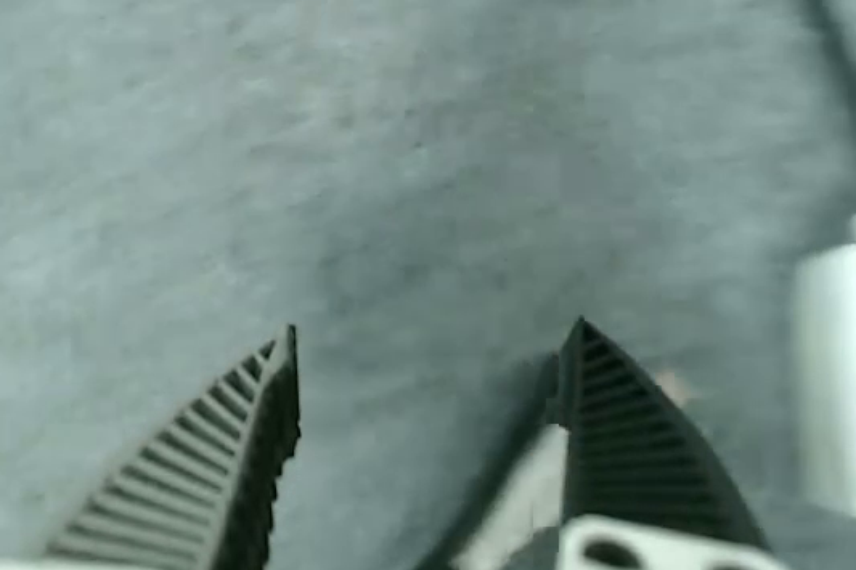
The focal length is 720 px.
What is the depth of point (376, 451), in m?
0.154
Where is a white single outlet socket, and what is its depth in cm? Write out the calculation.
Position in the image: (845, 379)
Endpoints: (841, 244), (841, 513)
Size in pixels = 513 - 244 = 269 px
Real size ~ 4.9 cm
Distance from the camera = focal length * real size / size in pixels = 720 * 4.9 / 269 = 13.1 cm
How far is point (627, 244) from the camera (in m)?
0.159
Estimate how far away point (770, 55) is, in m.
0.167
